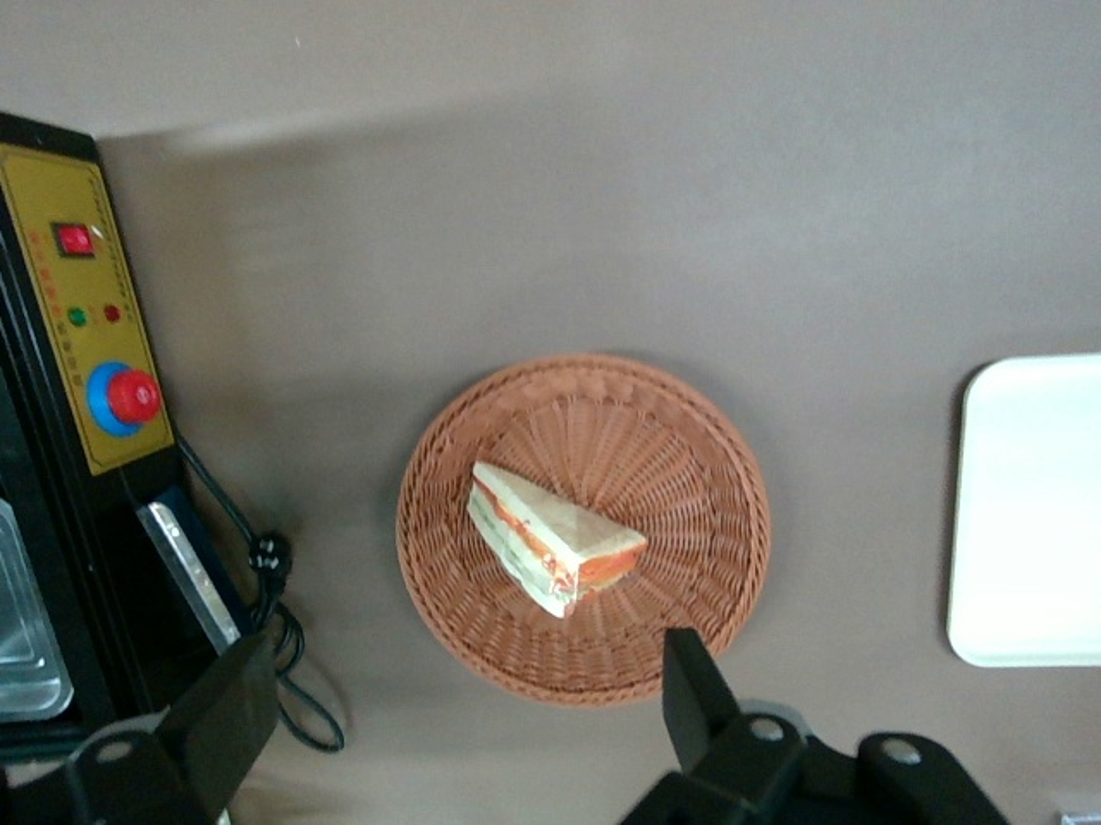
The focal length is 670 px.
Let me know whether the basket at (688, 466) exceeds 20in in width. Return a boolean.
false

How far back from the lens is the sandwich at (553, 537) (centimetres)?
46.2cm or so.

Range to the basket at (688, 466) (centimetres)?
55.2cm, roughly.

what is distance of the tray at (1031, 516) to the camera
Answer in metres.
I'd estimate 0.546m.

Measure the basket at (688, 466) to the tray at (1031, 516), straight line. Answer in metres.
approx 0.285m

